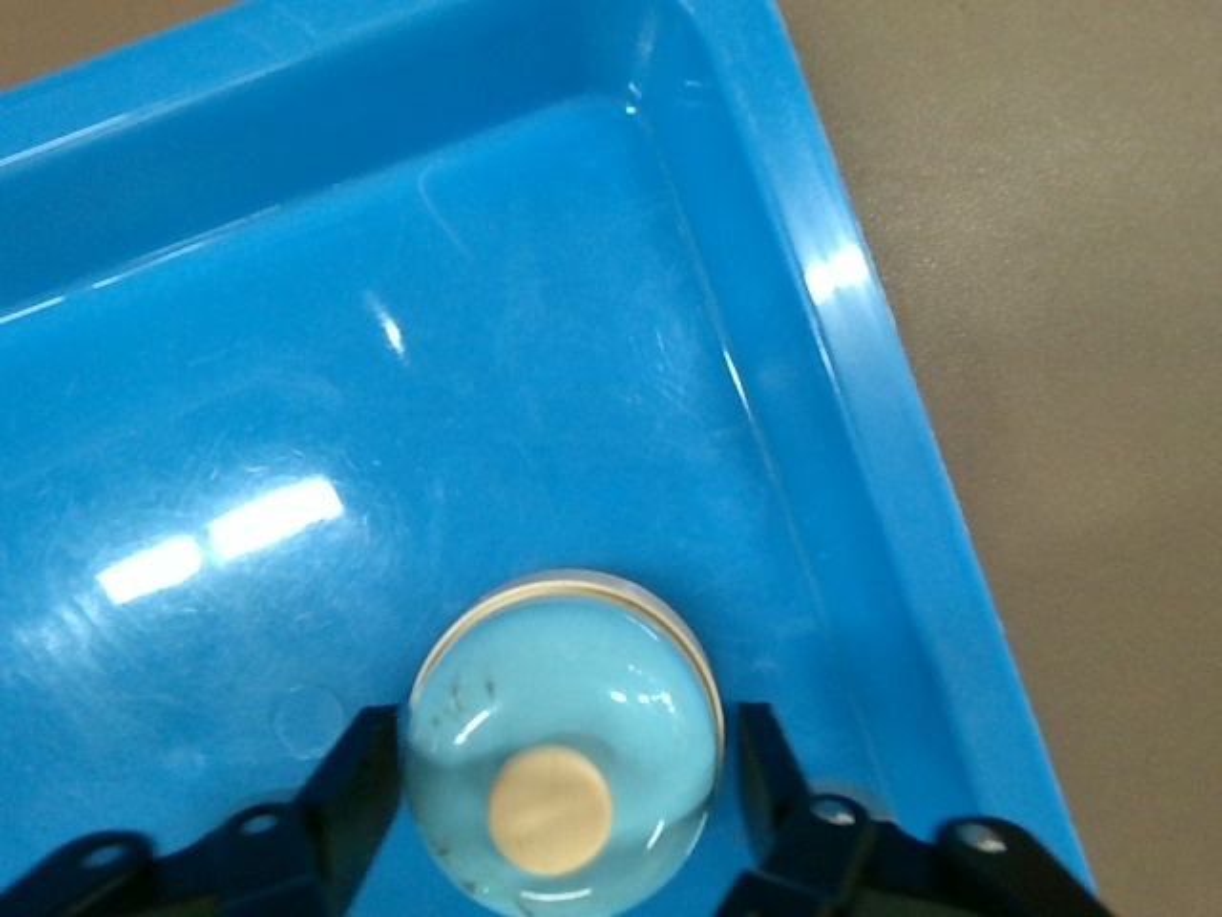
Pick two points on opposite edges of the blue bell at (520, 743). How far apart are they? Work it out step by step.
True size ≈ 5.6 cm
Edges: (400, 743), (724, 743)
Size in pixels = 724 - 400 = 324 px
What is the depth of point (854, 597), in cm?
14.6
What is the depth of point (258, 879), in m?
0.094
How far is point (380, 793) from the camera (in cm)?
14.0
